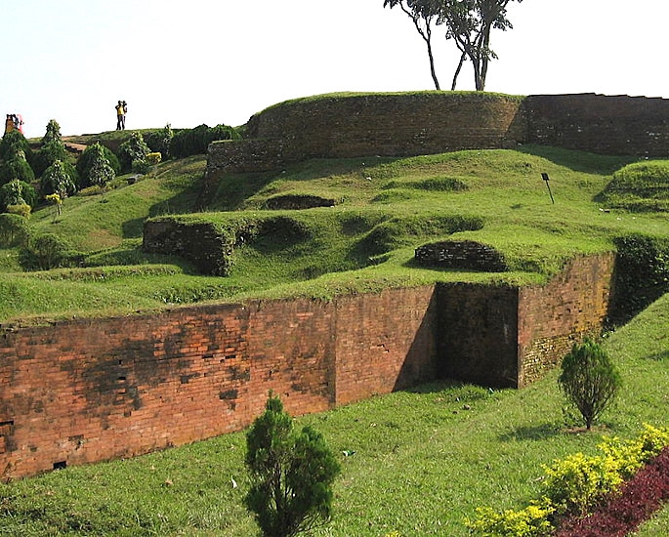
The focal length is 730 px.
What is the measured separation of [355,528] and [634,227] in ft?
31.9

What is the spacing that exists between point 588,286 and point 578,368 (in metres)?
4.73

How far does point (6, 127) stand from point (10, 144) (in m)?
8.65

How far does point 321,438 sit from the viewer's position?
4121mm

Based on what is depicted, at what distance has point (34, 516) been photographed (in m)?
5.50

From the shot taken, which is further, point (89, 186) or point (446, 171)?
point (89, 186)

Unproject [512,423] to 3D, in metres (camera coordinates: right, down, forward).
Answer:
(1.68, 1.46, 6.93)

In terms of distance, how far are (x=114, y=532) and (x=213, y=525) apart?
28.3 inches

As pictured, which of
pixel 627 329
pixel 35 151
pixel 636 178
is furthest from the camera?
pixel 35 151

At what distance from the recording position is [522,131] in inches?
832

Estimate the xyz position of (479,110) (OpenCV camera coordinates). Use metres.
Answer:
(4.08, -4.45, 20.73)

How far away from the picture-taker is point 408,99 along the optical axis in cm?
2066

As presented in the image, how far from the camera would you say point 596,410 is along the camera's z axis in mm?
6391

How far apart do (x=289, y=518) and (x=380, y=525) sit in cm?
100

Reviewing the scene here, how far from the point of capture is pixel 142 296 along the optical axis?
10648 mm

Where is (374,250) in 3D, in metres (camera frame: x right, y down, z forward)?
(0.73, -0.33, 13.31)

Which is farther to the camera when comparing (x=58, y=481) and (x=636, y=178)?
(x=636, y=178)

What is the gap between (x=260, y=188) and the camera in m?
19.6

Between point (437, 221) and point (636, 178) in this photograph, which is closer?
point (437, 221)

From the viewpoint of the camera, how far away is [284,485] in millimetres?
4129

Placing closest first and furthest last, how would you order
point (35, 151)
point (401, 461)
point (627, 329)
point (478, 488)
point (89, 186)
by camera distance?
point (478, 488) → point (401, 461) → point (627, 329) → point (89, 186) → point (35, 151)

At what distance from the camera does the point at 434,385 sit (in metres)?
9.47

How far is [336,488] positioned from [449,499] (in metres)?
0.98
